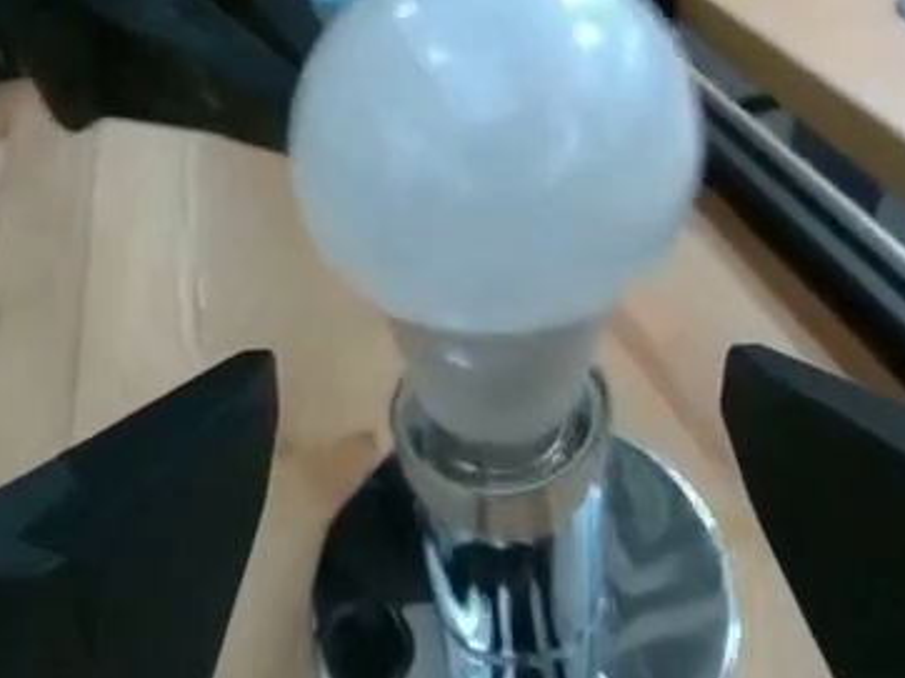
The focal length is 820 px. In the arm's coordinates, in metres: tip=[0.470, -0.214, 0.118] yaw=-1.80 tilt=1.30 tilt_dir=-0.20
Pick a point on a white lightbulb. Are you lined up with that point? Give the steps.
White lightbulb: at (498, 148)
Going straight down, the gripper lands at: (526, 380)
Gap right in the picture ≈ -0.001 m
Gap up in the picture ≈ 0.001 m
Picture right, in the arm's axes = (cos(yaw), sin(yaw)) = (cos(-1.80), sin(-1.80)) = (-0.227, -0.974)
Picture up, in the arm's axes = (-sin(yaw), cos(yaw)) = (0.974, -0.227)
Move = gap right × picture right + gap up × picture up = -0.001 × (-0.227, -0.974) + 0.001 × (0.974, -0.227) = (0.001, 0.001) m
Target = tip + move = (0.470, -0.214) + (0.001, 0.001) = (0.471, -0.213) m
Length of the move = √(0.001² + 0.001²) = 0.001 m
Lined up (within 0.02 m)? 0.001 < 0.02, so yes
